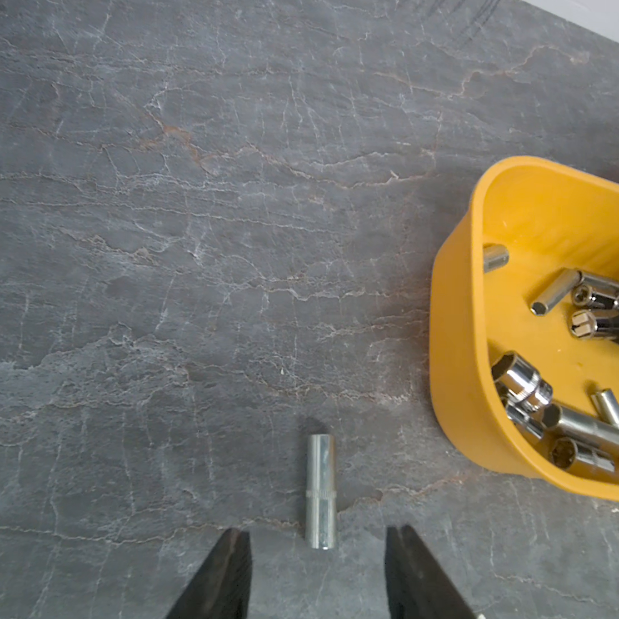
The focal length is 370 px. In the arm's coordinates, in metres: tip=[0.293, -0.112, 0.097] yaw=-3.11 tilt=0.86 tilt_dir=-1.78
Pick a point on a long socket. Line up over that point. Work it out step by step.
Long socket: pixel (322, 444)
Where the gripper would land: (267, 514)
Gap right in the image: about 0.024 m
Gap up in the image: about 0.030 m
Image right, in the arm's axes = (cos(yaw), sin(yaw)) = (cos(-3.11), sin(-3.11)) = (-1.000, -0.032)
Image up, in the arm's axes = (-sin(yaw), cos(yaw)) = (0.032, -1.000)
Move = gap right * image right + gap up * image up = 0.024 * (-1.000, -0.032) + 0.030 * (0.032, -1.000) = (-0.023, -0.031) m
New position = tip + move = (0.293, -0.112) + (-0.023, -0.031) = (0.270, -0.143) m
Length of the move = sqrt((-0.023)^2 + (-0.031)^2) = 0.039 m
Lined up before moving (within 0.02 m)? 0.039 >= 0.02, so no
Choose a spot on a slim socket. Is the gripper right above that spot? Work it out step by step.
Slim socket: pixel (567, 281)
Where the gripper would land: (267, 514)
Gap right in the image: about 0.199 m
Gap up in the image: about 0.133 m
Image right, in the arm's axes = (cos(yaw), sin(yaw)) = (cos(-3.11), sin(-3.11)) = (-1.000, -0.032)
Image up, in the arm's axes = (-sin(yaw), cos(yaw)) = (0.032, -1.000)
Move = gap right * image right + gap up * image up = 0.199 * (-1.000, -0.032) + 0.133 * (0.032, -1.000) = (-0.195, -0.139) m
New position = tip + move = (0.293, -0.112) + (-0.195, -0.139) = (0.098, -0.251) m
Length of the move = sqrt((-0.195)^2 + (-0.139)^2) = 0.239 m
Lined up (within 0.02 m)? 0.239 >= 0.02, so no
